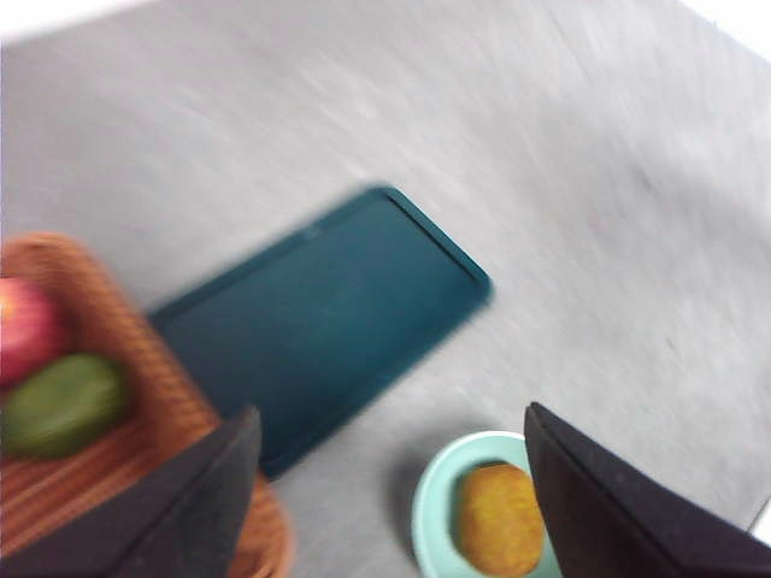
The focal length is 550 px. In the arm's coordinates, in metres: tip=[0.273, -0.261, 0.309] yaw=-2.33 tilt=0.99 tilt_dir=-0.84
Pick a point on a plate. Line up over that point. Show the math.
Plate: at (325, 325)
Spot straight below the gripper: below the image
Offset right in the image ≈ -0.027 m
Offset up in the image ≈ 0.190 m
Image right, in the arm's axes = (cos(yaw), sin(yaw)) = (cos(-2.33), sin(-2.33)) = (-0.688, -0.725)
Image up, in the arm's axes = (-sin(yaw), cos(yaw)) = (0.725, -0.688)
Move = offset right · image right + offset up · image up = -0.027 · (-0.688, -0.725) + 0.190 · (0.725, -0.688) = (0.156, -0.111) m
Target = tip + move = (0.273, -0.261) + (0.156, -0.111) = (0.429, -0.372) m
Length of the move = √(0.156² + (-0.111)²) = 0.191 m
Already lined up (within 0.02 m)? 0.191 ≥ 0.02, so no
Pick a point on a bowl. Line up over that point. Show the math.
Bowl: at (428, 506)
Spot straight below the gripper: below the image
Offset right in the image ≈ 0.054 m
Offset up in the image ≈ 0.054 m
Image right, in the arm's axes = (cos(yaw), sin(yaw)) = (cos(-2.33), sin(-2.33)) = (-0.688, -0.725)
Image up, in the arm's axes = (-sin(yaw), cos(yaw)) = (0.725, -0.688)
Move = offset right · image right + offset up · image up = 0.054 · (-0.688, -0.725) + 0.054 · (0.725, -0.688) = (0.002, -0.076) m
Target = tip + move = (0.273, -0.261) + (0.002, -0.076) = (0.275, -0.337) m
Length of the move = √(0.002² + (-0.076)²) = 0.076 m
Already lined up (within 0.02 m)? 0.076 ≥ 0.02, so no
